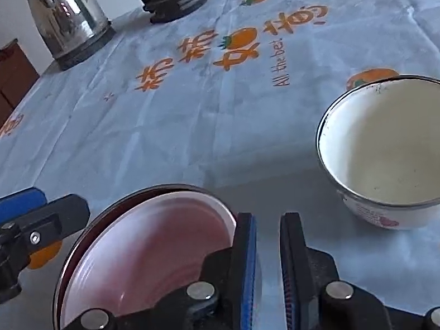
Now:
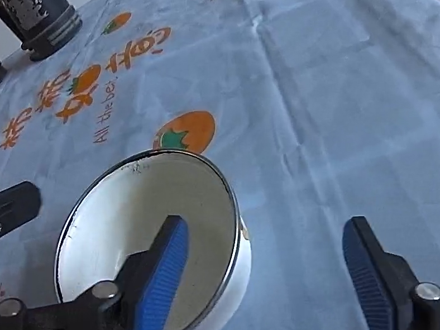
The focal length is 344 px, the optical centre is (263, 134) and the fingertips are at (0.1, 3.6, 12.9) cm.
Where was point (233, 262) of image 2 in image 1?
out of view
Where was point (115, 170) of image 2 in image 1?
[360, 88]
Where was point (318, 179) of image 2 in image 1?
out of view
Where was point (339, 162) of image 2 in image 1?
out of view
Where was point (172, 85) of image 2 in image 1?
[349, 49]
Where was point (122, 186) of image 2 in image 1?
[363, 103]
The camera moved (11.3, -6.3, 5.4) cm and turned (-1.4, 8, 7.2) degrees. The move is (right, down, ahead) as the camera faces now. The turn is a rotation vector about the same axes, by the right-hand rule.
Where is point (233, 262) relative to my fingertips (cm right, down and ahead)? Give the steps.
In image 1: out of view, so can't triangulate
Estimated depth ≈ 12.3 cm
Right of the camera ≈ -1.1 cm
Down from the camera ≈ 4.8 cm
From the fingertips = (right, down, depth) − fingertips = (-1.1, 4.8, 12.3) − (0.1, 3.6, 12.9) = (-1.2, 1.2, -0.6) cm
If I closed now, would that point be between the fingertips? yes
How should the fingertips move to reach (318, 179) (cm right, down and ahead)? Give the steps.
In image 1: out of view, so can't triangulate
Estimated depth ≈ 19.3 cm
Right of the camera = (x − centre x) × depth ÷ focal length = (318 − 263) × 19.3 ÷ 344 = 3.1 cm
Down from the camera = (y − centre y) × depth ÷ focal length = (179 − 134) × 19.3 ÷ 344 = 2.5 cm
From the fingertips = (right, down, depth) − fingertips = (3.1, 2.5, 19.3) − (0.1, 3.6, 12.9) = (3.0, -1.1, 6.4) cm
If I closed now, would that point be between the fingertips? no
